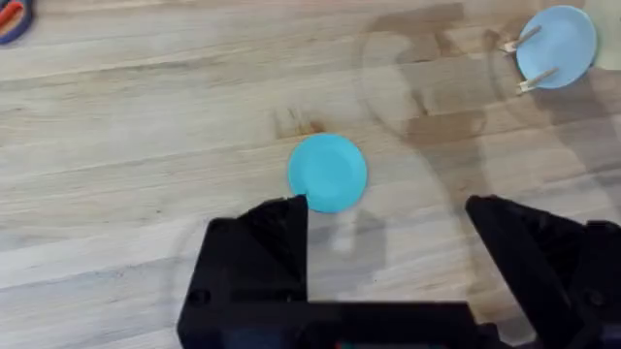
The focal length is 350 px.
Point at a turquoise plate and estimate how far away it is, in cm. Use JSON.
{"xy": [328, 174], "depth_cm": 51.2}
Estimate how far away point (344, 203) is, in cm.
50.6
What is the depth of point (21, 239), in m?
0.457
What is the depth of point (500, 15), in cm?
58.8
